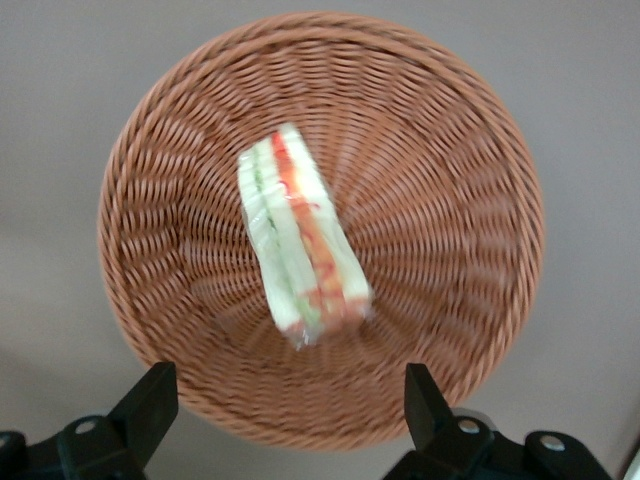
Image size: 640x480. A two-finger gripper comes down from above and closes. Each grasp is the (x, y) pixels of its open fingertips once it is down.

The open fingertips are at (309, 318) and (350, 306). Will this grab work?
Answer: No

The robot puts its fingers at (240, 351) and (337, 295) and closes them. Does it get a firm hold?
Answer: No

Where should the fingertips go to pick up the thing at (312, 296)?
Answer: [[252, 280], [356, 225]]

